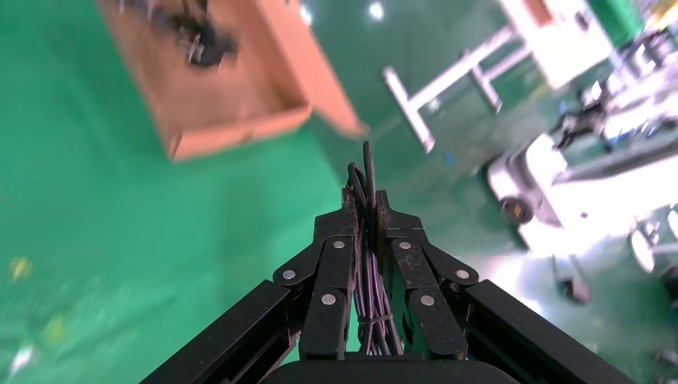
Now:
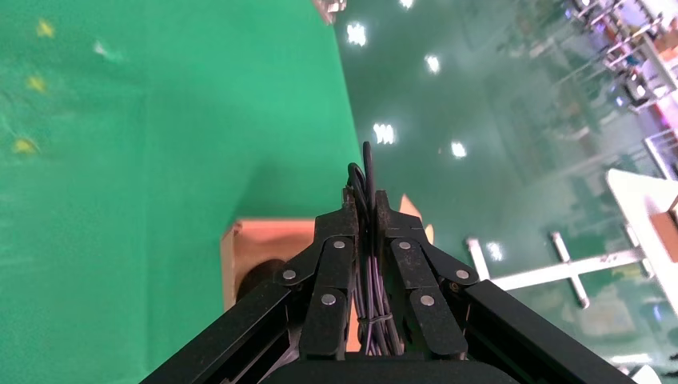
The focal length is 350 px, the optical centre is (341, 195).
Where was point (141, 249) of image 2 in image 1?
[44, 29]
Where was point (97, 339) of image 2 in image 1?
[33, 85]
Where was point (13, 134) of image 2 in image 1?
out of view
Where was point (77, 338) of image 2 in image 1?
[16, 83]
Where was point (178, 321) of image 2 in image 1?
[96, 79]
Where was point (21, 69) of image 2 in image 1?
out of view
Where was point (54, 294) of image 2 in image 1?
out of view
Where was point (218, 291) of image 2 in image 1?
[123, 62]
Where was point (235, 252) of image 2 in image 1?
[124, 22]
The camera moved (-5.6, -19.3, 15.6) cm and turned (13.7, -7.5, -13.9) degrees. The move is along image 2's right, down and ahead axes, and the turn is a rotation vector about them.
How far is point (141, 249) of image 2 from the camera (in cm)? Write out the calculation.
Same point in image 1: (44, 29)
Lens distortion: small
Without the rotation = (44, 29) rotated by (-13.7, 7.5, 13.9) degrees = (167, 82)
Parallax in y = 82 - 249 = -167 px
Pixels from centre = 82 - 195 = -113 px
Depth = (focal length * move down - pixels from centre * move ahead) / parallax = (350 * (-19.3) - (-113) * 15.6) / (-167) = (-6755 - (-1762.8)) / (-167) = -4992.2 / (-167) = 29.9 cm
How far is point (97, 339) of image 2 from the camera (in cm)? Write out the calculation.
Same point in image 1: (33, 85)
Lens distortion: small
Without the rotation = (33, 85) rotated by (-13.7, 7.5, 13.9) degrees = (141, 123)
Parallax in y = 123 - 339 = -216 px
Pixels from centre = 123 - 195 = -72 px
Depth = (focal length * move down - pixels from centre * move ahead) / parallax = (350 * (-19.3) - (-72) * 15.6) / (-216) = (-6755 - (-1123.2)) / (-216) = -5631.8 / (-216) = 26.1 cm
